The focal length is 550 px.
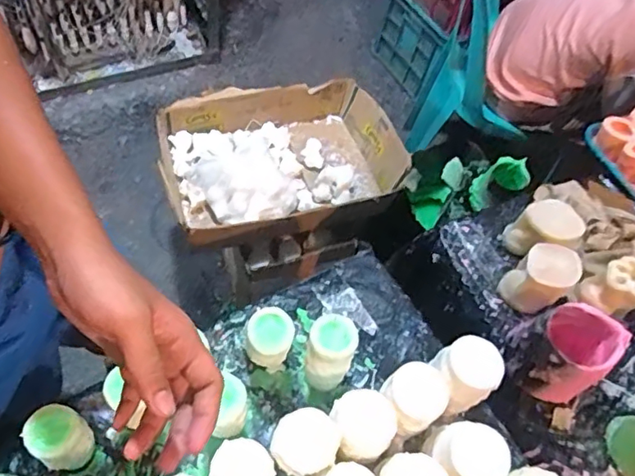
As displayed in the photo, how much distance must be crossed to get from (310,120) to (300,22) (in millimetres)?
756

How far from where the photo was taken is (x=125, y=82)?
1671 mm

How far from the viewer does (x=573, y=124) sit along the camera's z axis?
49.96 inches

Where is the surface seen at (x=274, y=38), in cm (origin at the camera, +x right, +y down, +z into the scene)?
(-15.6, -69.9, 188.4)

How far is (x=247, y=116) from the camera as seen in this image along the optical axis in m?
1.25

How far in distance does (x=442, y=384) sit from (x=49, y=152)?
1.411 ft

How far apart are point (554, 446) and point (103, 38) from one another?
162.4cm

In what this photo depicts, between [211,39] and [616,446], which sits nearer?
[616,446]

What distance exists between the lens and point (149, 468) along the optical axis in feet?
1.94

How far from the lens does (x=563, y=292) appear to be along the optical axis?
70.9 centimetres

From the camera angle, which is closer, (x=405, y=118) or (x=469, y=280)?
(x=469, y=280)

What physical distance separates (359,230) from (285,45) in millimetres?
978

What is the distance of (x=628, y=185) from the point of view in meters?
0.88

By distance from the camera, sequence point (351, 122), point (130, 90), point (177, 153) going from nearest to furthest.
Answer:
point (177, 153)
point (351, 122)
point (130, 90)

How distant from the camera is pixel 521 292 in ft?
2.39

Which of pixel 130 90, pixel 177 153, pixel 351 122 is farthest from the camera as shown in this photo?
pixel 130 90

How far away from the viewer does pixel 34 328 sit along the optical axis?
534 mm

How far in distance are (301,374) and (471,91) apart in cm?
92.6

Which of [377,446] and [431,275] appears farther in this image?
[431,275]

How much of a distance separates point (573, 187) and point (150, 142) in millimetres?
1172

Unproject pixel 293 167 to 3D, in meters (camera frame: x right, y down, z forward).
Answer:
(-0.060, -0.164, 1.259)

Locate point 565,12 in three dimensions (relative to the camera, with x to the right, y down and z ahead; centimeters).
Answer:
(49.0, -45.5, 115.7)

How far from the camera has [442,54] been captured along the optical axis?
62.80 inches
